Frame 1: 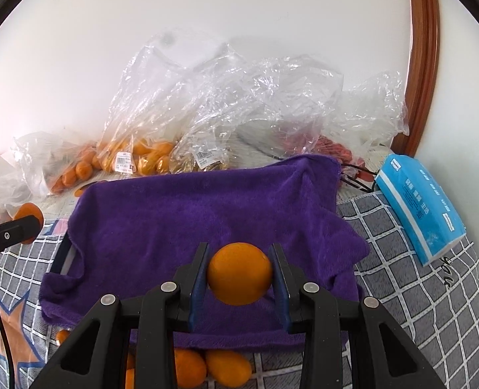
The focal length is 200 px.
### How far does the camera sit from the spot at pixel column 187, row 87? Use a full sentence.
The distance between the camera and the spot at pixel column 187, row 87 comes out to 11.8 inches.

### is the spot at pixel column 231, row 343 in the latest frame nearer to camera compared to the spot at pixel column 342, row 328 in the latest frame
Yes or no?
no

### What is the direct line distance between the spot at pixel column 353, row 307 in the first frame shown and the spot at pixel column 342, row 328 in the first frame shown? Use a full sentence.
The segment joining the spot at pixel column 353, row 307 in the first frame shown and the spot at pixel column 342, row 328 in the first frame shown has a length of 0.4 inches.

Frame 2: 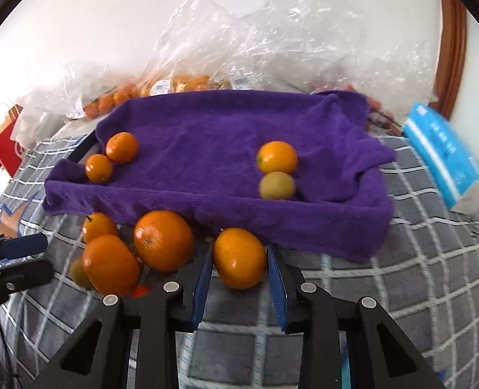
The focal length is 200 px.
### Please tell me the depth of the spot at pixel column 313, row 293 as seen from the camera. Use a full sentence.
The spot at pixel column 313, row 293 sits 2.9 inches from the camera.

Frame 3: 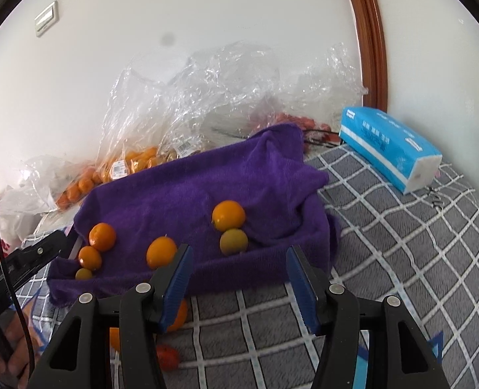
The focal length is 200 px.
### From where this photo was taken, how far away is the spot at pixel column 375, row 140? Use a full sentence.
The distance between the camera and the spot at pixel column 375, row 140 comes out to 8.8 inches.

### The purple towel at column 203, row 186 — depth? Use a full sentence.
The estimated depth of the purple towel at column 203, row 186 from the camera is 11.4 inches.

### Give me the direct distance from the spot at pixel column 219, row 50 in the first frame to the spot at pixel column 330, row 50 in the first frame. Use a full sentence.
The estimated distance from the spot at pixel column 330, row 50 in the first frame to the spot at pixel column 219, row 50 in the first frame is 8.5 inches.

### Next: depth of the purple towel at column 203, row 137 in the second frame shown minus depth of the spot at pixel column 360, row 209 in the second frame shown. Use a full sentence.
The distance from the camera to the purple towel at column 203, row 137 in the second frame shown exceeds that to the spot at pixel column 360, row 209 in the second frame shown by 4.8 inches.

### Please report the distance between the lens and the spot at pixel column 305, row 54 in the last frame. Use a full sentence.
From the look of it, the spot at pixel column 305, row 54 in the last frame is 15.0 inches from the camera.

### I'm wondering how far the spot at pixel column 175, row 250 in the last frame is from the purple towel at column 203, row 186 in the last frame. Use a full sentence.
From the purple towel at column 203, row 186 in the last frame to the spot at pixel column 175, row 250 in the last frame it is 4.9 inches.

